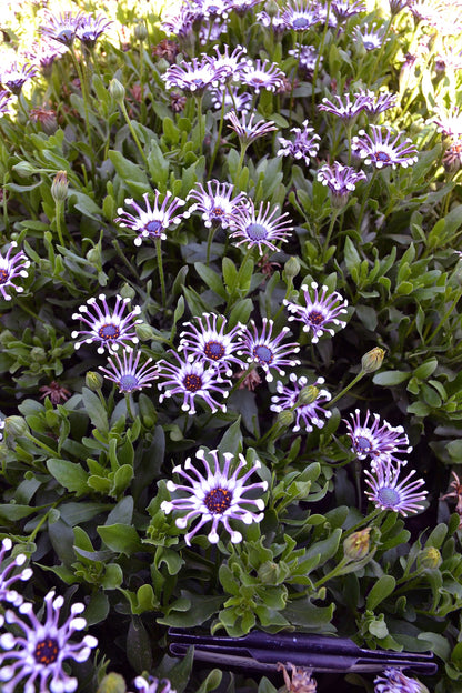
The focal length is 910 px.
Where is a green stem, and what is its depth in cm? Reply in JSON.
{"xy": [161, 270], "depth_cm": 56.6}
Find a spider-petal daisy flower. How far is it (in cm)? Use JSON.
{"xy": [216, 495], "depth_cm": 48.9}
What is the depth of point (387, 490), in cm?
53.5
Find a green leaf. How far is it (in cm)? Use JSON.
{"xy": [69, 475], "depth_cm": 51.4}
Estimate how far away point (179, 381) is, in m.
0.537
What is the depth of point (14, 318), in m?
0.613
